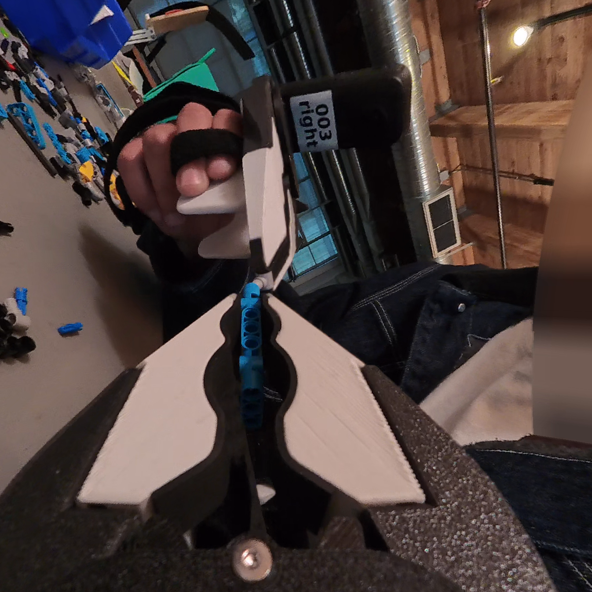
At what distance from the camera does the point at (492, 547) appear?
a) 0.057 m b) 0.026 m
Answer: a)
Now find how far the point at (283, 473) is from the point at (66, 183).
a) 0.179 m b) 0.102 m c) 0.315 m d) 0.058 m
Answer: c)
I want to know how far the point at (170, 177) is from the point at (492, 547).
a) 0.485 m b) 0.229 m
Answer: b)
Give the depth of the point at (170, 177) relative to the camera.
a) 0.222 m b) 0.099 m c) 0.148 m
Answer: a)
For this image, determine the depth of the point at (283, 473).
a) 0.007 m b) 0.069 m c) 0.015 m d) 0.032 m
Answer: b)
Relative to the camera, is the point at (137, 492) farther off than the point at (66, 183)?
a) No b) Yes
Answer: a)
